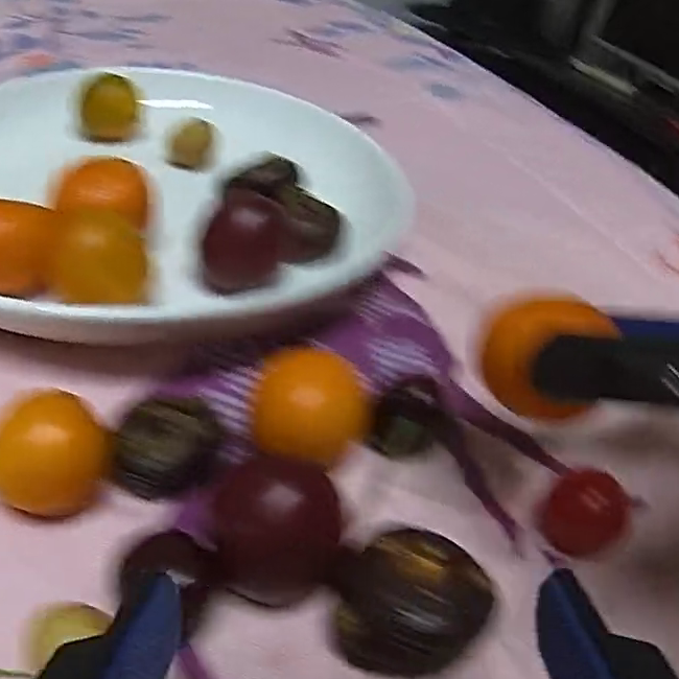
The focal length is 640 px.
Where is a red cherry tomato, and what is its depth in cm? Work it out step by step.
Position in the image: (585, 512)
Endpoints: (551, 547), (617, 481)
Size in pixels = √((617 - 551)² + (547 - 481)²) = 93 px
Real size ≈ 3.1 cm
Distance = focal length × real size / size in pixels = 640 × 3.1 / 93 = 21.3 cm
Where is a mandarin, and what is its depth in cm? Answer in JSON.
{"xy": [517, 354], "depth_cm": 16.9}
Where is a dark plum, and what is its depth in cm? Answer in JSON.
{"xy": [277, 528], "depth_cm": 15.5}
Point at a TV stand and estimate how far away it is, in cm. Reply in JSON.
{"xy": [644, 119], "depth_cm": 96.0}
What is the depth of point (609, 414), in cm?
26.1
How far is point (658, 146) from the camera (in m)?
0.94
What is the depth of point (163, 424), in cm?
18.4
